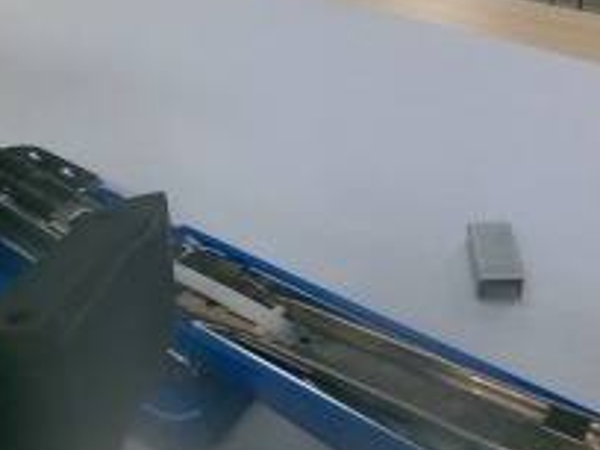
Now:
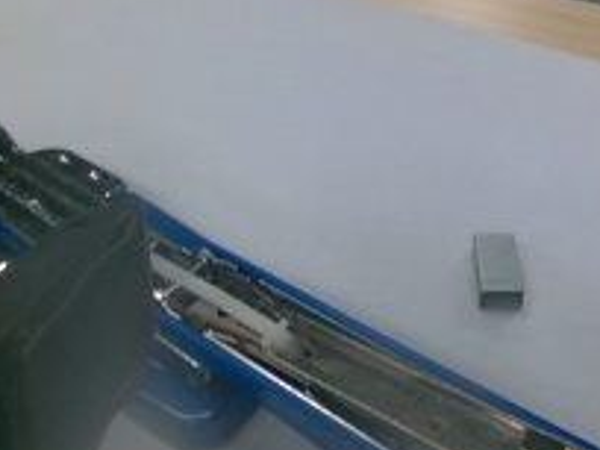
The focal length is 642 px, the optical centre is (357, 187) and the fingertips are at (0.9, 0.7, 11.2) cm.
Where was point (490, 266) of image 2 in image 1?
[487, 254]
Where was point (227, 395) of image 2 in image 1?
[217, 392]
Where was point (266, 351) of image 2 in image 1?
[261, 339]
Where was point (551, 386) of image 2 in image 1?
[557, 375]
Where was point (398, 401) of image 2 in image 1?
[406, 385]
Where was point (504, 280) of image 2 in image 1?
[503, 268]
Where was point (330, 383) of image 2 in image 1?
[334, 369]
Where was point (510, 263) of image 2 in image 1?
[507, 251]
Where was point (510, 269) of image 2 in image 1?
[508, 257]
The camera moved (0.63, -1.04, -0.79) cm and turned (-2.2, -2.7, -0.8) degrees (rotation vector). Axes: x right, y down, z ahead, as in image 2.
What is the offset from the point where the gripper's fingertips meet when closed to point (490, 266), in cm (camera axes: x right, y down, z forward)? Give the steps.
In image 1: (487, 254)
Lens distortion: small
Corrected for the turn = (487, 254) rotated by (2.2, 2.7, 0.8) degrees = (518, 232)
Parallax in y = 232 - 266 = -34 px
Pixels from centre = 232 - 187 = 45 px
Depth = (focal length · move down - pixels from centre · move ahead) / parallax = (642 · (-1.04) - 45 · (-0.79)) / (-34) = (-667.68 - (-35.55)) / (-34) = -632.13 / (-34) = 18.6 cm
Right of the camera = (x - centre x) · depth / focal length = (490 - 357) · 18.6 / 642 = 3.9 cm
Down from the camera = (y - centre y) · depth / focal length = (266 - 187) · 18.6 / 642 = 2.3 cm
From the fingertips = (right, down, depth) - fingertips = (3.9, 2.3, 18.6) - (0.9, 0.7, 11.2) = (3.0, 1.6, 7.4) cm
Would the fingertips close on that exact spot? no
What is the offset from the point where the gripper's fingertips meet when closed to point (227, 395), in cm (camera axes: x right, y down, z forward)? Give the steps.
In image 1: (217, 392)
Lens distortion: small
Corrected for the turn = (217, 392) rotated by (2.2, 2.7, 0.8) degrees = (247, 362)
Parallax in y = 362 - 395 = -33 px
Pixels from centre = 362 - 187 = 175 px
Depth = (focal length · move down - pixels from centre · move ahead) / parallax = (642 · (-1.04) - 175 · (-0.79)) / (-33) = (-667.68 - (-138.25)) / (-33) = -529.43 / (-33) = 16.0 cm
Right of the camera = (x - centre x) · depth / focal length = (227 - 357) · 16.0 / 642 = -3.2 cm
Down from the camera = (y - centre y) · depth / focal length = (395 - 187) · 16.0 / 642 = 5.2 cm
From the fingertips = (right, down, depth) - fingertips = (-3.2, 5.2, 16.0) - (0.9, 0.7, 11.2) = (-4.1, 4.5, 4.8) cm
Would the fingertips close on that exact spot? no
